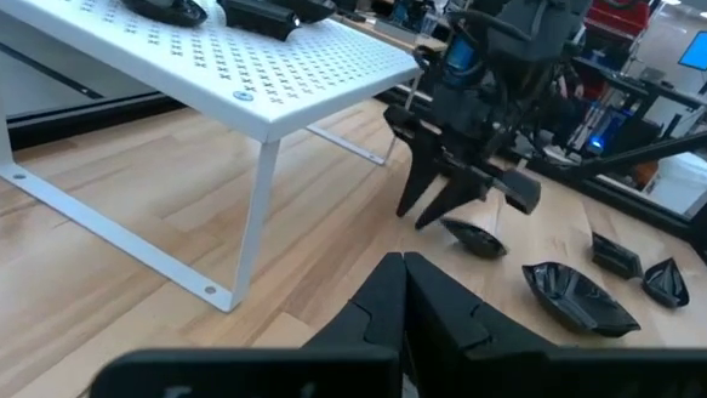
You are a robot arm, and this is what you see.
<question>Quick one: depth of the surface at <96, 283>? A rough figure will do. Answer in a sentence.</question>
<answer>The range from the camera to the surface at <96, 283> is 25 centimeters.</answer>
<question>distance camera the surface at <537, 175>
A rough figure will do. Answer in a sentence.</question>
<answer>From where the picture was taken, the surface at <537, 175> is about 69 centimeters away.</answer>
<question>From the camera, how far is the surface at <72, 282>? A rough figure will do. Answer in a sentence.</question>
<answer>From where the picture was taken, the surface at <72, 282> is about 24 centimeters away.</answer>
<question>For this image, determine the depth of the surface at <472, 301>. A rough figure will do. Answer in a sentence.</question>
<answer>The range from the camera to the surface at <472, 301> is 7 centimeters.</answer>
